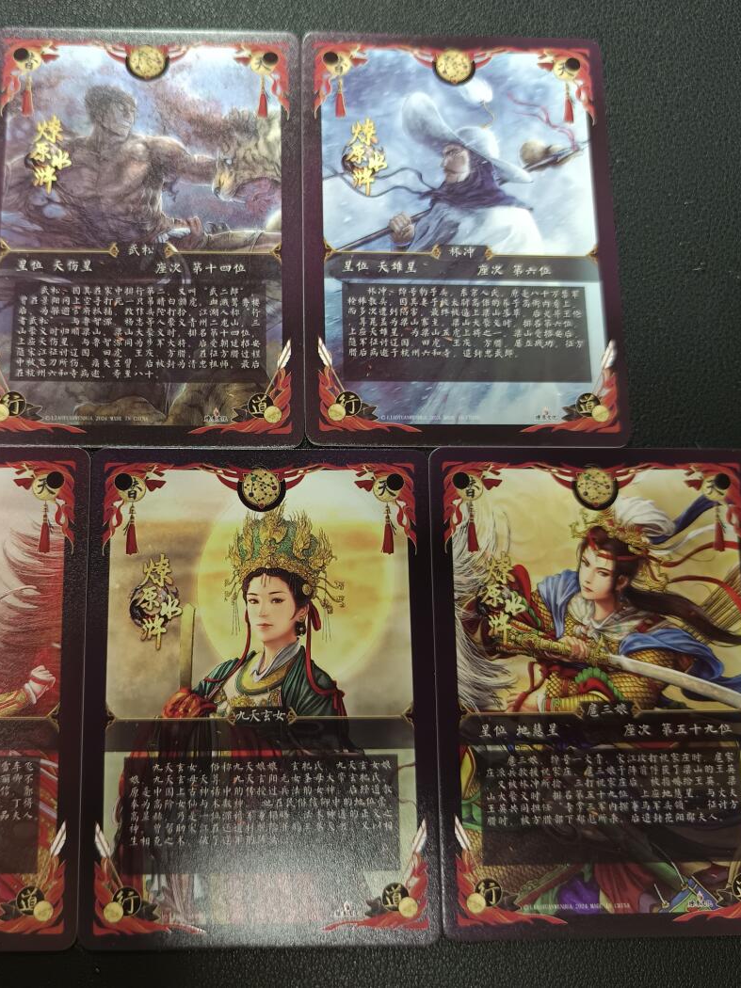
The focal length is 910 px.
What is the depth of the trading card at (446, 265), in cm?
18.3
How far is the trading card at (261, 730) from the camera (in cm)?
16.6
